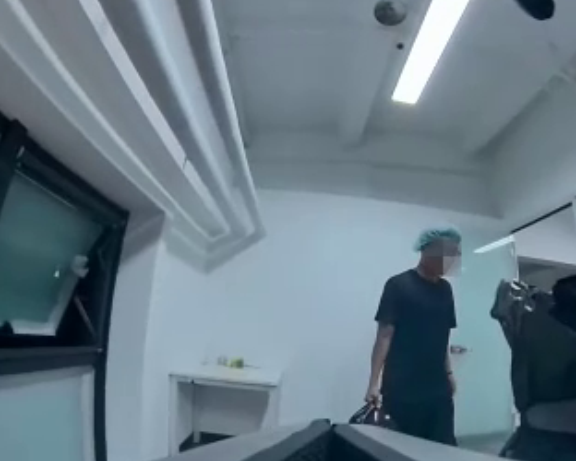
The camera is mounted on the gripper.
Please tell me whether the spot at pixel x=274, y=281 or the spot at pixel x=174, y=273 is farther from the camera.
The spot at pixel x=274, y=281

How much more depth does the spot at pixel x=338, y=286 have than the spot at pixel x=120, y=106?
136 centimeters

Tell me the distance between the camera and the spot at pixel x=111, y=275.
160 centimeters

Tell me the distance between the camera and the spot at pixel x=453, y=102.
255 centimeters

Depth to the spot at pixel x=383, y=96, please.
269 centimeters

If I drew a straight line from the spot at pixel x=111, y=275 to the spot at pixel x=453, y=102, how long would it be?
335 centimeters

Checking: how far is the spot at pixel x=383, y=96 from the spot at pixel x=174, y=273?
254 centimeters

